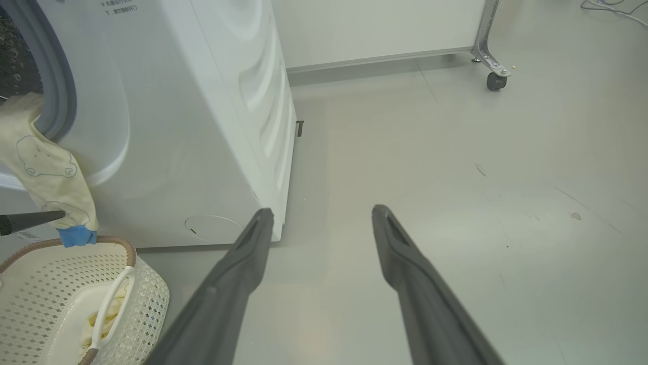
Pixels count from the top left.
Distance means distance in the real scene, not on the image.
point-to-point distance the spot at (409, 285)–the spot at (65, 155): 43 cm.
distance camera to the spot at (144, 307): 36 cm.
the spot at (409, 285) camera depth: 7 cm.
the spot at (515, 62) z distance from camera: 86 cm.
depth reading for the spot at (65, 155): 31 cm.
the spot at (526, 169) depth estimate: 55 cm.
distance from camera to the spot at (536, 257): 42 cm.
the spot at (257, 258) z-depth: 8 cm.
